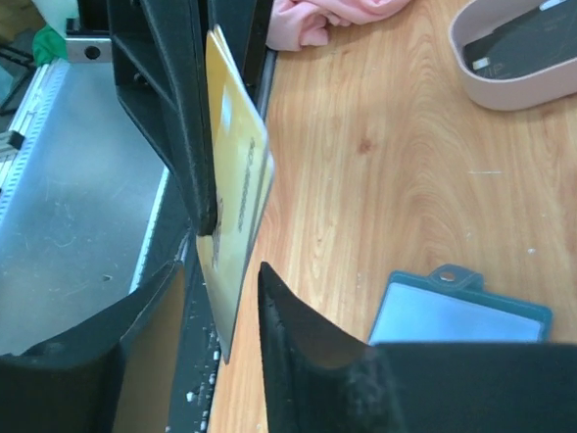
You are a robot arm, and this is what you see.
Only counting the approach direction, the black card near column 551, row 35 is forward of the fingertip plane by 0.240 m.
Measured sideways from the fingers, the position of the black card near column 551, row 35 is 0.255 m to the right.
